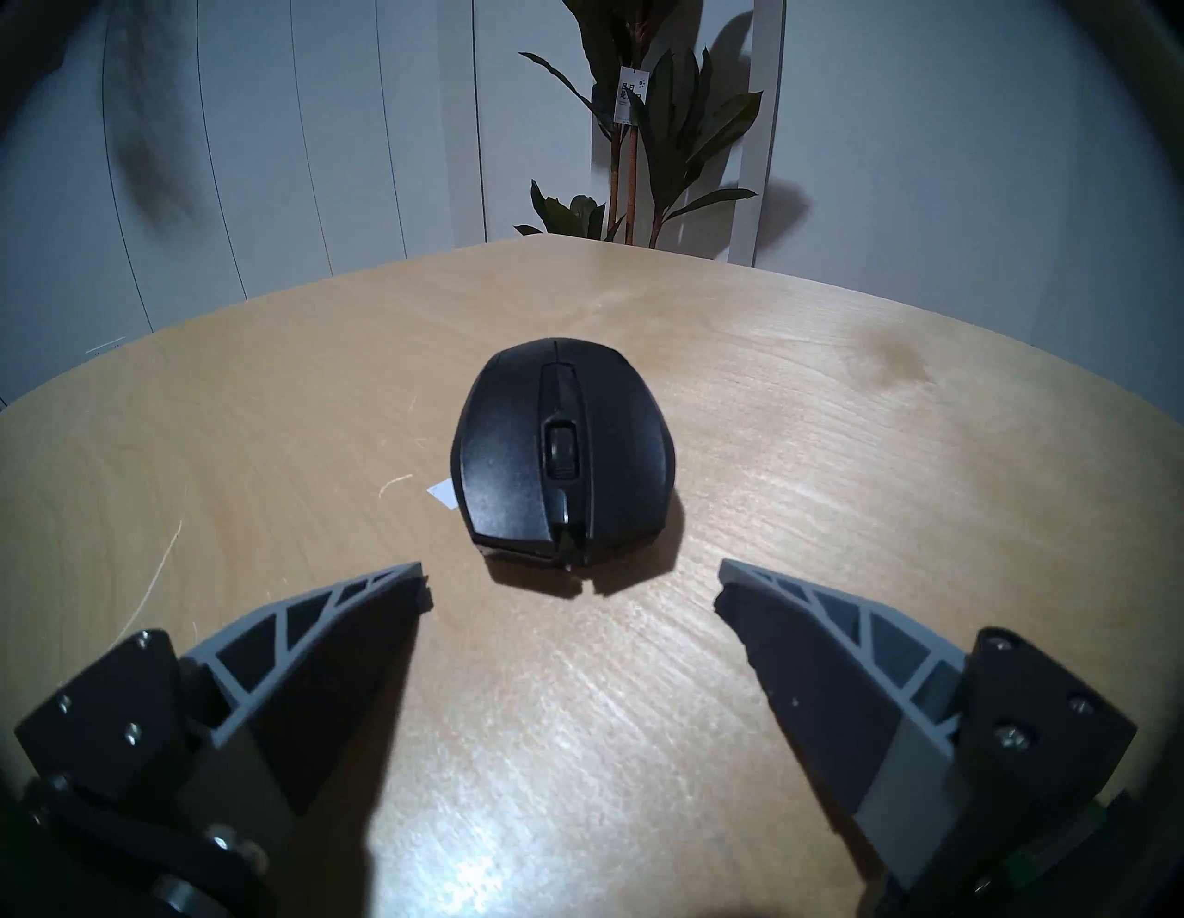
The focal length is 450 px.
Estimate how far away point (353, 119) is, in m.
1.726
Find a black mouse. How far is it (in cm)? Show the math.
Location: (561, 444)
Opposite edges: (455, 434), (675, 470)
Size in pixels = √((675 − 455)² + (470 − 434)²) = 223 px
Real size ≈ 6.3 cm
Depth = focal length × real size ÷ size in pixels = 450 × 6.3 ÷ 223 = 12.7 cm
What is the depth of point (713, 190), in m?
1.135
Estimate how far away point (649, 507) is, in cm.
11.4
